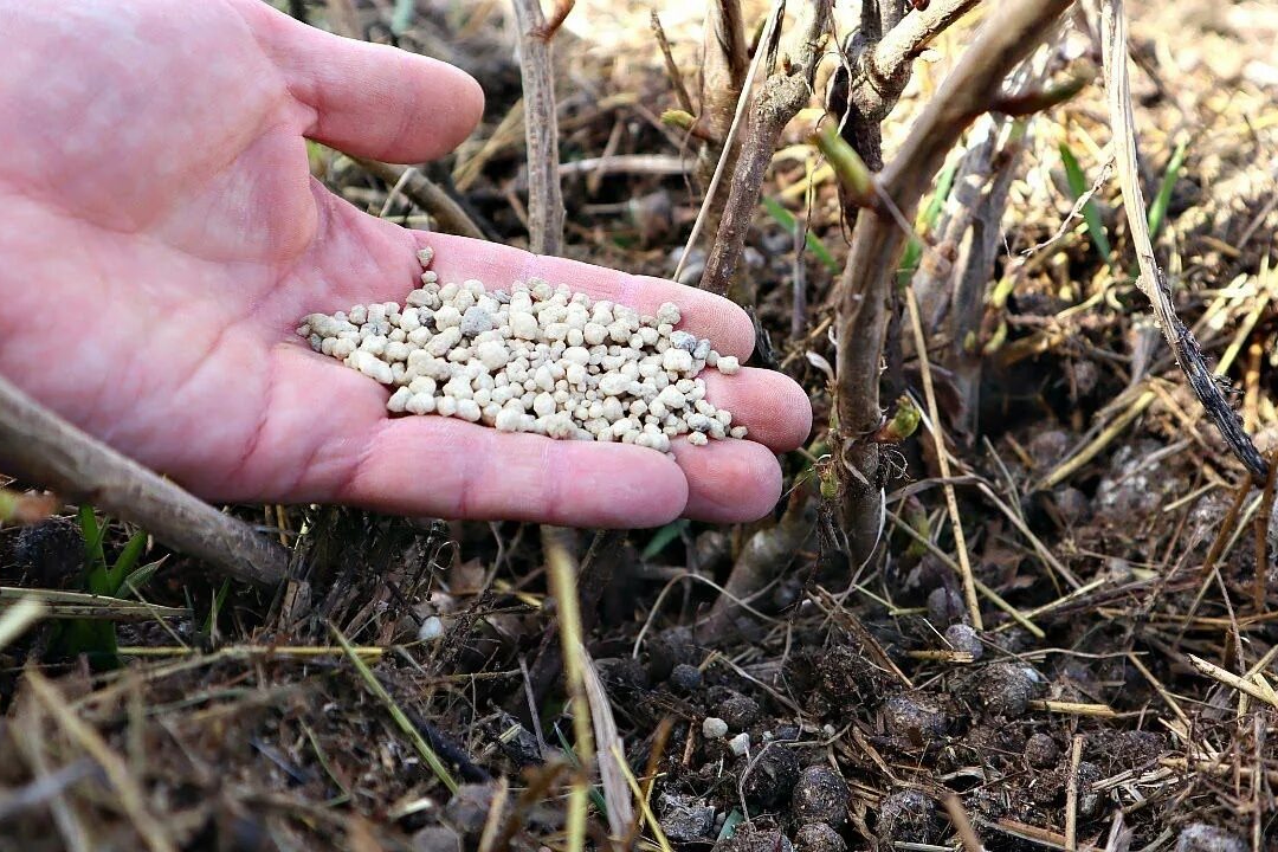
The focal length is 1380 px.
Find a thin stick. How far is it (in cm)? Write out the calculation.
Position in the image: (942, 459)
Opposite edges: (909, 286), (979, 630)
Apparent size = sqrt((979 - 909)^2 + (630 - 286)^2) = 351 px
Real size: about 7.7 cm
Distance = focal length * real size / apparent size = 1380 * 7.7 / 351 = 30.3 cm
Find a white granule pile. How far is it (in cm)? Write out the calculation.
Position in the image: (533, 361)
Opposite edges: (303, 324), (746, 427)
Apparent size = sqrt((746 - 303)^2 + (427 - 324)^2) = 455 px
Real size: about 9.1 cm
Distance = focal length * real size / apparent size = 1380 * 9.1 / 455 = 27.6 cm
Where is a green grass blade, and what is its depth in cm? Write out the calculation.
Position in the image: (1089, 205)
Opposite edges: (1062, 144), (1109, 260)
Apparent size = sqrt((1109 - 1062)^2 + (260 - 144)^2) = 125 px
Real size: about 2.9 cm
Distance = focal length * real size / apparent size = 1380 * 2.9 / 125 = 32.0 cm
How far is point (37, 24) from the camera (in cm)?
25.6
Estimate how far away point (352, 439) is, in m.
0.248
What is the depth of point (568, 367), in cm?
27.9
